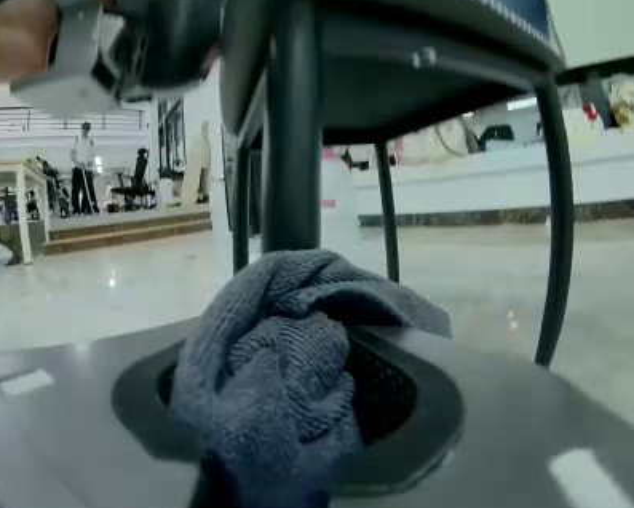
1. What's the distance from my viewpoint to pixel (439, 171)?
1233mm
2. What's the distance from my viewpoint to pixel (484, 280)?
595mm
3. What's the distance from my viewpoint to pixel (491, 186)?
1082mm
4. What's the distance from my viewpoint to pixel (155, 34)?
92mm
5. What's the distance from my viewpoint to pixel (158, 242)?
1936mm
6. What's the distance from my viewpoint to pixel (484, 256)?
764mm
